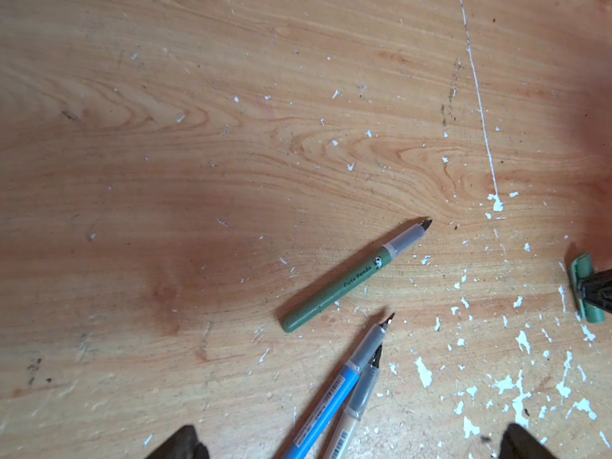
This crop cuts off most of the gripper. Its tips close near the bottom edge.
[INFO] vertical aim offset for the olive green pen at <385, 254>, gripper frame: 0.3 cm up
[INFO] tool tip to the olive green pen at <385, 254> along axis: 12.0 cm
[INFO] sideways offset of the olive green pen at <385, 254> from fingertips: 2.6 cm to the right
